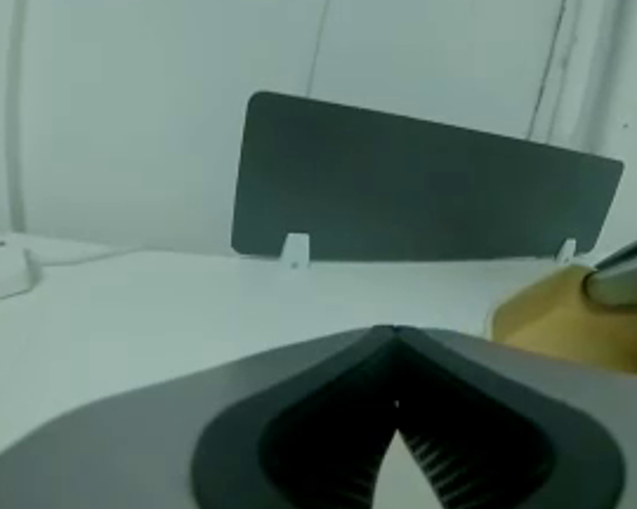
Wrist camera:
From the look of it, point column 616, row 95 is 58.8 centimeters from the camera.
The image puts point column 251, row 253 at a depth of 54.0 centimeters.
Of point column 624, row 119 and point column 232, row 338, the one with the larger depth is point column 624, row 119.
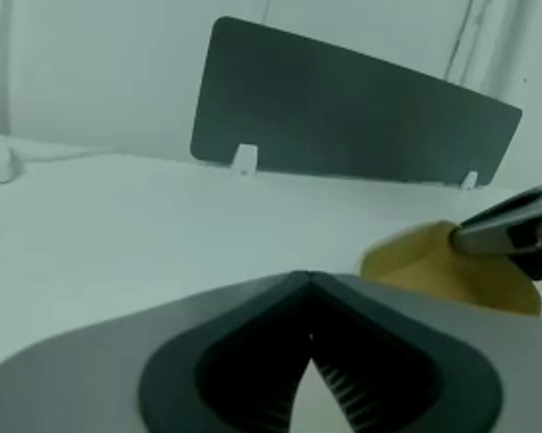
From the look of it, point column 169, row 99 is 52.3 centimeters from the camera.
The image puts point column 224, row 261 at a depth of 35.8 centimeters.
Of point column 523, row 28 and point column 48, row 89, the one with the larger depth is point column 523, row 28.
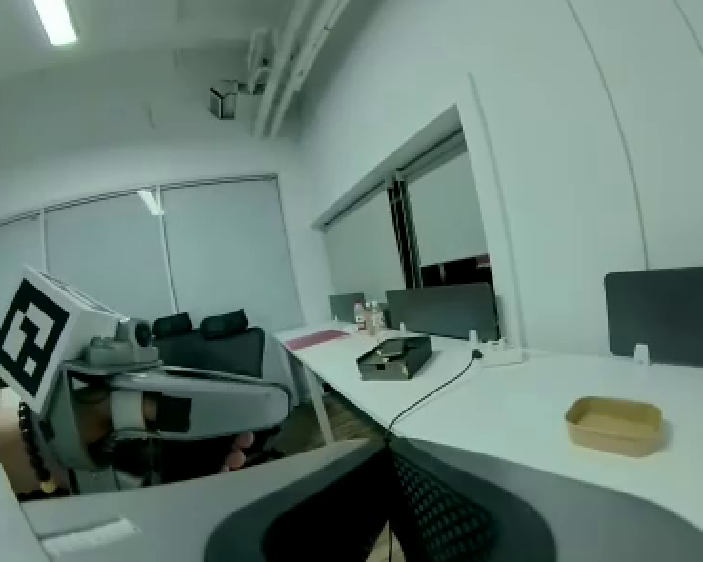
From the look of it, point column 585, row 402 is 42.9 centimeters from the camera.
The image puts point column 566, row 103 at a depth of 68.9 centimeters.
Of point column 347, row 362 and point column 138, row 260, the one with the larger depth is point column 138, row 260.
